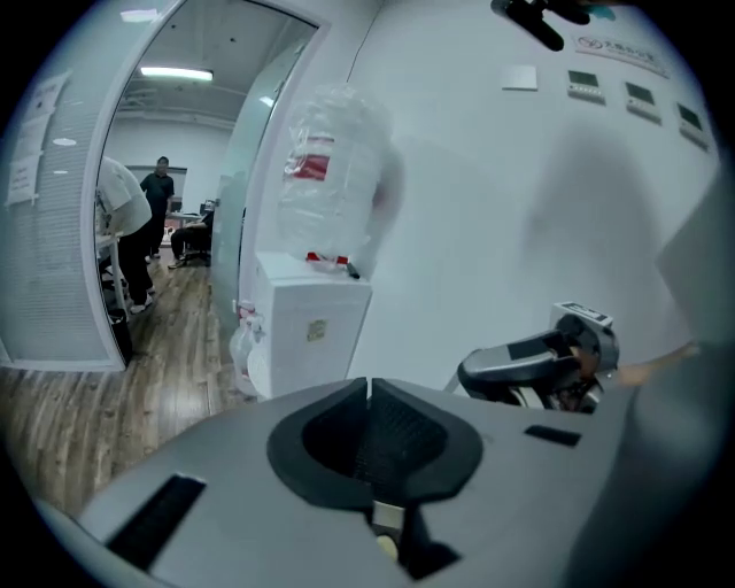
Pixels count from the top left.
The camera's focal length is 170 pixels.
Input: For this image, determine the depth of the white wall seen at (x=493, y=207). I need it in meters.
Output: 0.28m.
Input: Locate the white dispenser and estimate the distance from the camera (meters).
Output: (x=307, y=327), 0.42m
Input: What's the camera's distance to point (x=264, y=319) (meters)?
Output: 0.39m.
